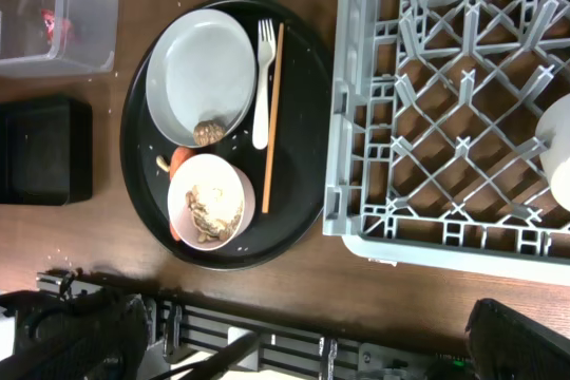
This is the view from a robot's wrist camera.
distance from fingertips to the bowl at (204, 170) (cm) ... 38.4
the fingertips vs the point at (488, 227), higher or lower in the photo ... lower
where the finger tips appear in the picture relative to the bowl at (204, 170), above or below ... below
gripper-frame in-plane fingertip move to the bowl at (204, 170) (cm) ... left 13.9, down 9.3
